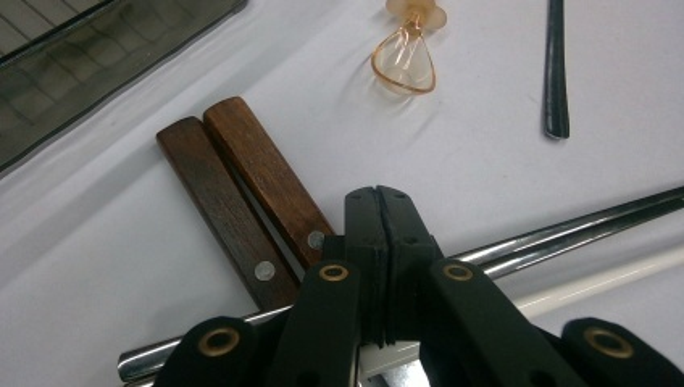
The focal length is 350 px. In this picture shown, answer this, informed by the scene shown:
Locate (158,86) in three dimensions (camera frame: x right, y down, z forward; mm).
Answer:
(-71, -42, 136)

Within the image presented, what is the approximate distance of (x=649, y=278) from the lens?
0.126 m

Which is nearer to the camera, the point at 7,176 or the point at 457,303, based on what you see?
the point at 457,303

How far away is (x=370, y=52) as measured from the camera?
0.153 metres

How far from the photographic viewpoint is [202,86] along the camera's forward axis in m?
0.138

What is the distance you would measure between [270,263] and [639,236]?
0.137 meters

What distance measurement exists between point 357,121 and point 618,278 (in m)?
0.111

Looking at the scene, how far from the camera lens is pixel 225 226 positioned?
4.20 inches

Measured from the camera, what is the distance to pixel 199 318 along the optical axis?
4.16 inches

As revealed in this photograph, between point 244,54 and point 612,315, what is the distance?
0.169 meters

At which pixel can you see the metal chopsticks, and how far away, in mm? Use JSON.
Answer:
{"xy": [567, 231], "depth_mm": 128}

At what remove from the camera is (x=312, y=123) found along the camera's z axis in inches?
5.36

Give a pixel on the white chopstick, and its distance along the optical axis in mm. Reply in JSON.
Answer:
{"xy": [599, 282], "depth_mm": 123}

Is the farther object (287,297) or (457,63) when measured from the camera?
(457,63)

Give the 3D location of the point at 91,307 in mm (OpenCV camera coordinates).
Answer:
(-75, 34, 104)

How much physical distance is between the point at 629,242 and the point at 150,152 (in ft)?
0.590

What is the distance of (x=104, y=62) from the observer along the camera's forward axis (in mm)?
118

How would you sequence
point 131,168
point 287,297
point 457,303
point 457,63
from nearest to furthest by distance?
point 457,303 < point 287,297 < point 131,168 < point 457,63

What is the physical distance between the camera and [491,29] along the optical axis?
0.547ft
